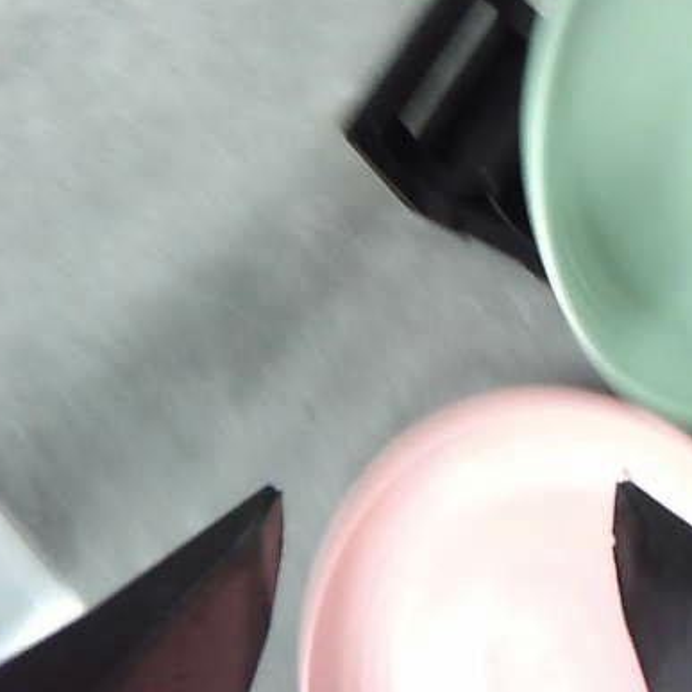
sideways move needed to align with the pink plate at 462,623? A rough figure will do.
7 millimetres to the right.
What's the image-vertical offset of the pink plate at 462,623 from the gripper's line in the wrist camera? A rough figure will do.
176 millimetres down.
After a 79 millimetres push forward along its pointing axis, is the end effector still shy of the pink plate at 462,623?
Yes.
